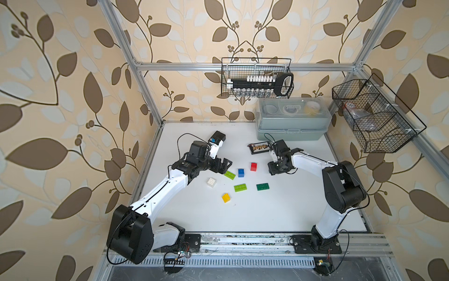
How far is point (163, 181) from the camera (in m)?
0.53
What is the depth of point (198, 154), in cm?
63.8
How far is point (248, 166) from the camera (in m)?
0.99
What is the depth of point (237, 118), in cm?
124.9
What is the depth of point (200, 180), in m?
0.94
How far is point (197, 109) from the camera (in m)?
1.19
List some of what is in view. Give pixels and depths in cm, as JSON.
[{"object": "white lego brick", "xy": [211, 182], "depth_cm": 90.4}, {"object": "yellow lego brick", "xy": [226, 196], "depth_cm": 86.9}, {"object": "grey plastic toolbox", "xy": [277, 118], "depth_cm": 96.0}, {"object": "lime lego brick", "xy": [240, 187], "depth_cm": 91.6}]
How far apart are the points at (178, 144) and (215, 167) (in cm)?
18.1
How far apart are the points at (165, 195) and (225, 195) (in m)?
0.44
